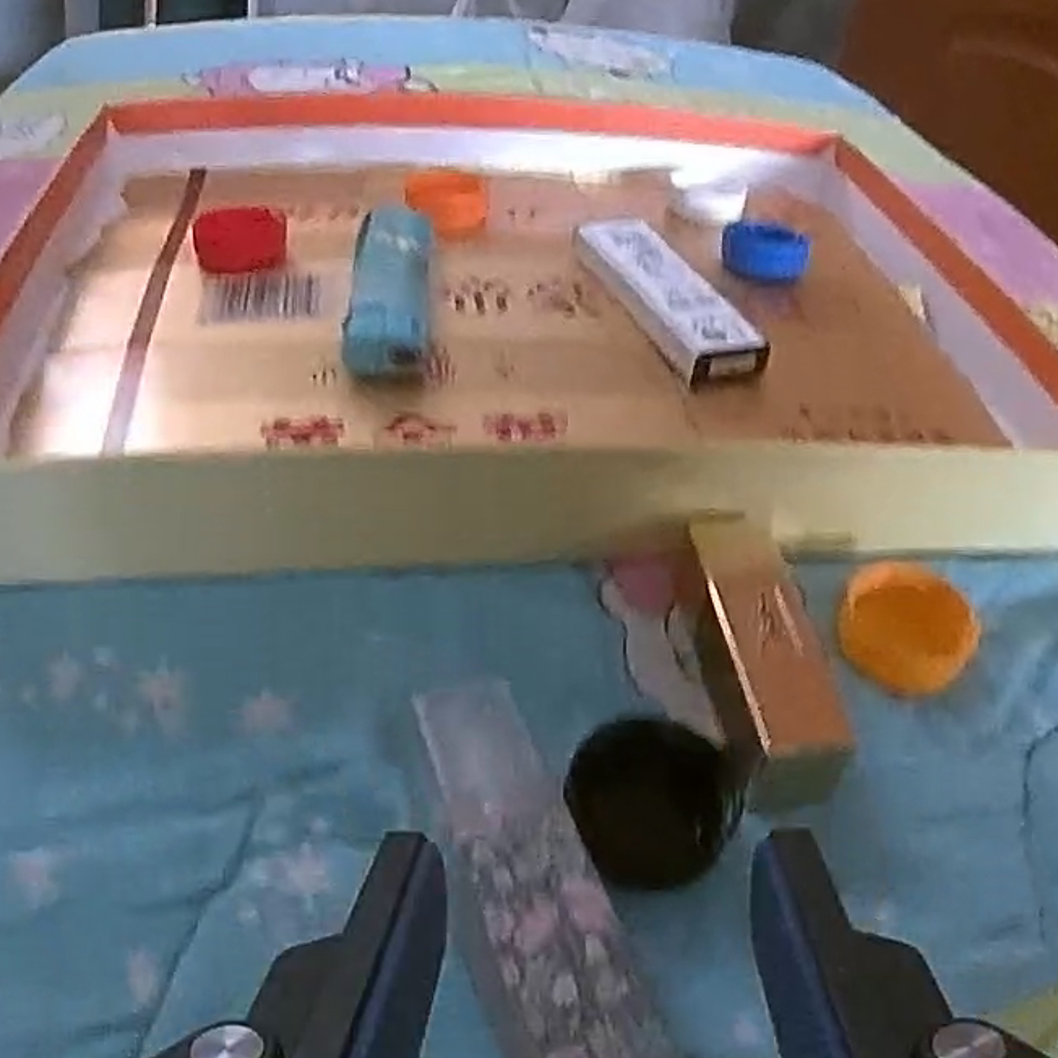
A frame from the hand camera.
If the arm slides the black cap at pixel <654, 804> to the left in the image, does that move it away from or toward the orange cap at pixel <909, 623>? away from
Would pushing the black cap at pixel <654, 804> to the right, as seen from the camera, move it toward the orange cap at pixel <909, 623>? yes
